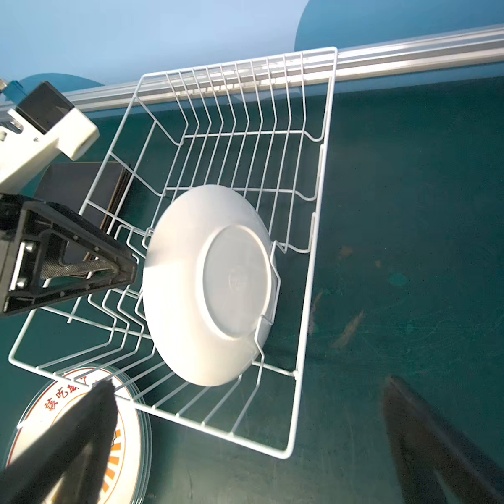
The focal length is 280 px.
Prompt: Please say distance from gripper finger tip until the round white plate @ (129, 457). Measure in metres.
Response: 0.354

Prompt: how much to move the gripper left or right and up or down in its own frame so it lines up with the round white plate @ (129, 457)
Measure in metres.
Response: 0.139 left; 0.296 down

